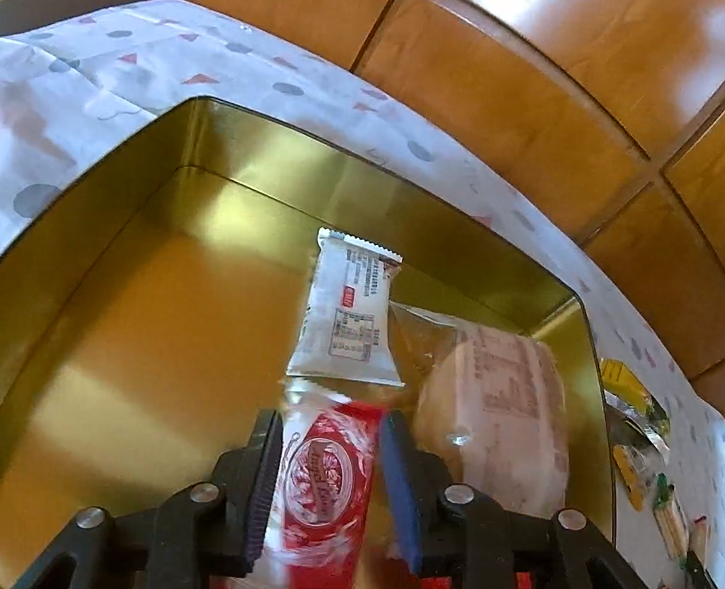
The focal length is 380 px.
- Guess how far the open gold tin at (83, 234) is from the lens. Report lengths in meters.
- 0.130 meters
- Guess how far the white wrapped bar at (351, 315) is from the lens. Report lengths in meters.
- 0.178 meters
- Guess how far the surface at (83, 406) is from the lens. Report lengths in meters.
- 0.115 meters
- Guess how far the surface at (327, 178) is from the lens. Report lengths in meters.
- 0.208 meters
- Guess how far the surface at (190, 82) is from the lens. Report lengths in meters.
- 0.269 meters
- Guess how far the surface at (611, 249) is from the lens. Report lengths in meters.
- 0.458 meters
